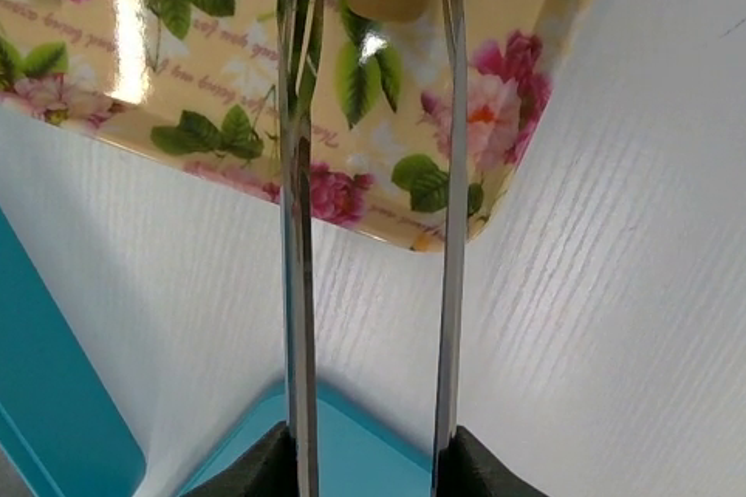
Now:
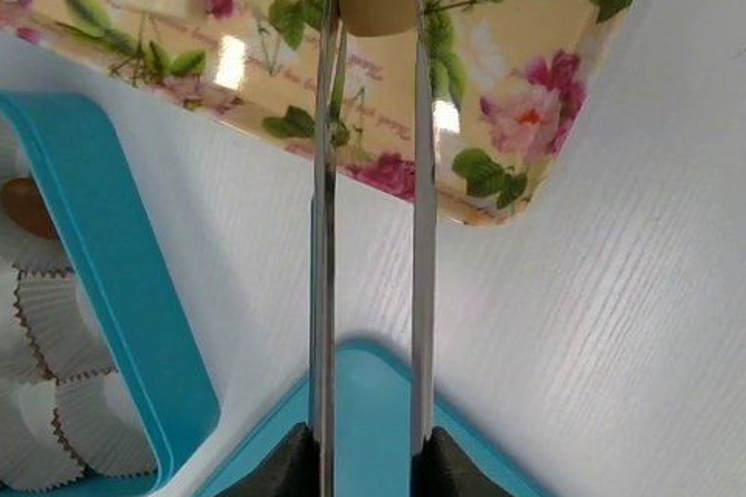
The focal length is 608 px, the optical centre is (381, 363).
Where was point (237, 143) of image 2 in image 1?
[124, 158]
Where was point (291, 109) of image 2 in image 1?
[186, 114]
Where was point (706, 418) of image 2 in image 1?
[688, 436]
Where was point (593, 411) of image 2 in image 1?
[566, 436]
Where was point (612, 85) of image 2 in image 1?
[579, 73]
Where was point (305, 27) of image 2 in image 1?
[192, 9]
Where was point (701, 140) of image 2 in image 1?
[685, 134]
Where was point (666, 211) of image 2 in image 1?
[644, 218]
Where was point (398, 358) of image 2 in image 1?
[345, 394]
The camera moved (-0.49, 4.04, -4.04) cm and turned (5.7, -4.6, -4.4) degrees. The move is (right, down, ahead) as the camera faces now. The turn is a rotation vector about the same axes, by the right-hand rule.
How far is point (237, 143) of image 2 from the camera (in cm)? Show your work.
In image 1: (124, 158)
Lens distortion: small
Corrected for the turn = (124, 158) rotated by (-5.7, 4.6, 4.4) degrees = (199, 212)
Parallax in y = 212 - 143 = 69 px
Pixels from centre = 212 - 363 = -151 px
Depth = (focal length * move down - pixels from centre * move ahead) / parallax = (608 * 4.04 - (-151) * (-4.04)) / 69 = (2456.32 - 610.04) / 69 = 1846.28 / 69 = 26.8 cm
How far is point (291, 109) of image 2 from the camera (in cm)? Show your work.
In image 1: (186, 114)
Lens distortion: small
Corrected for the turn = (186, 114) rotated by (-5.7, 4.6, 4.4) degrees = (261, 175)
Parallax in y = 175 - 109 = 66 px
Pixels from centre = 175 - 363 = -188 px
Depth = (focal length * move down - pixels from centre * move ahead) / parallax = (608 * 4.04 - (-188) * (-4.04)) / 66 = (2456.32 - 759.52) / 66 = 1696.8 / 66 = 25.7 cm
